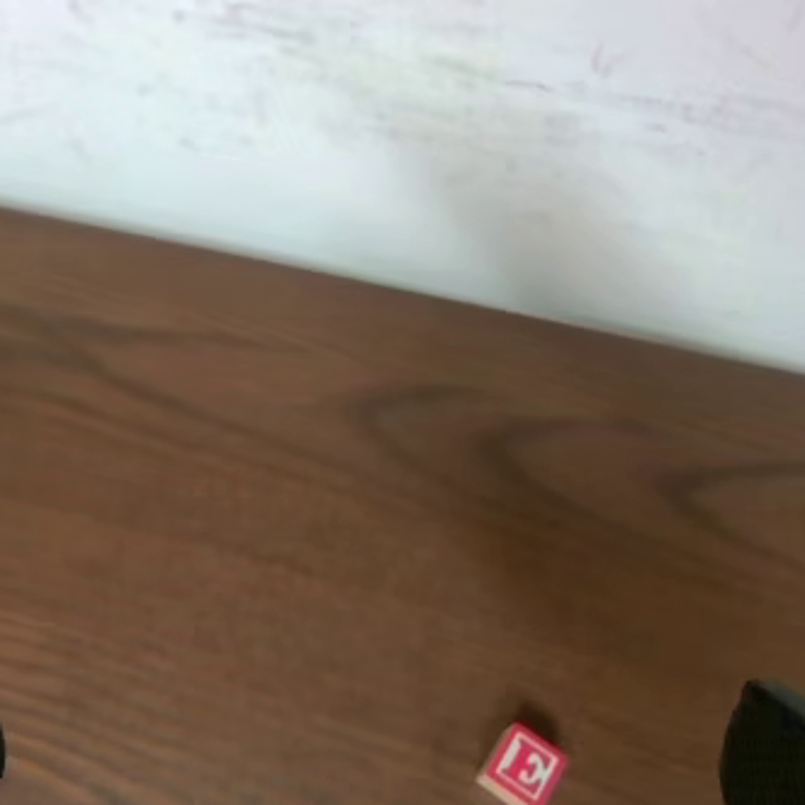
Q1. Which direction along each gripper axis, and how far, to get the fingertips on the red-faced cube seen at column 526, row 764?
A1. 0.082 meters to the right, 0.234 meters down and 0.199 meters forward from the fingertips.

